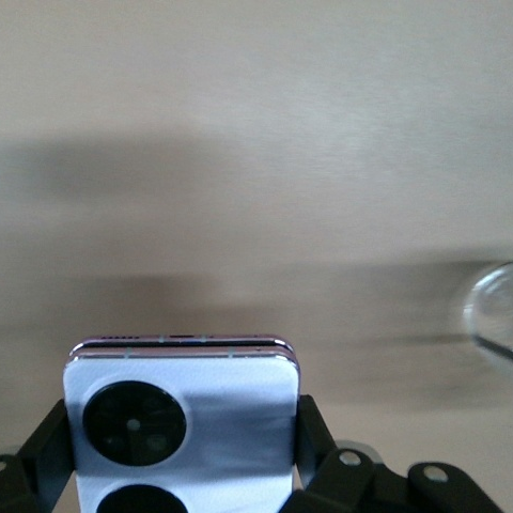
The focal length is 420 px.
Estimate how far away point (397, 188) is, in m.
0.218
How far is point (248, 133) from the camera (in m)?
0.212
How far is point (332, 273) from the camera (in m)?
0.229
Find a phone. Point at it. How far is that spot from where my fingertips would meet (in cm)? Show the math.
Where the fingertips would meet: pixel (186, 408), depth ~ 16.4 cm
Phone: pixel (180, 429), depth ~ 12.5 cm
Ahead = object depth - fingertip depth = 12.5 - 16.4 = -3.9 cm
Right of the fingertips ~ 0.1 cm
Down from the fingertips ~ -0.8 cm
Distance = sqrt(ahead**2 + right**2 + down**2) = sqrt((-3.9)**2 + 0.1**2 + (-0.8)**2) = 4.0 cm
